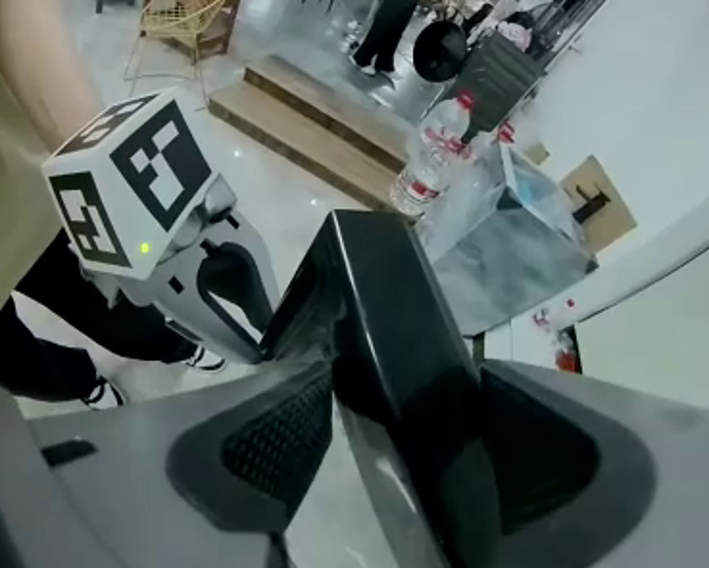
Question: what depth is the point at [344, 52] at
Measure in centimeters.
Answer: approximately 221.8 centimeters

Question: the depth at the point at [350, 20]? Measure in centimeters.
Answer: approximately 260.4 centimeters

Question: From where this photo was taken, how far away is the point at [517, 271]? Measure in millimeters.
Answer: approximately 1041 millimeters

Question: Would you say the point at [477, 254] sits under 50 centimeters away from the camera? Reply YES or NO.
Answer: NO

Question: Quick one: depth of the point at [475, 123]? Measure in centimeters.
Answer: approximately 188.0 centimeters

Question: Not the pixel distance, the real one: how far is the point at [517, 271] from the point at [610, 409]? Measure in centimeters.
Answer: approximately 113.6 centimeters

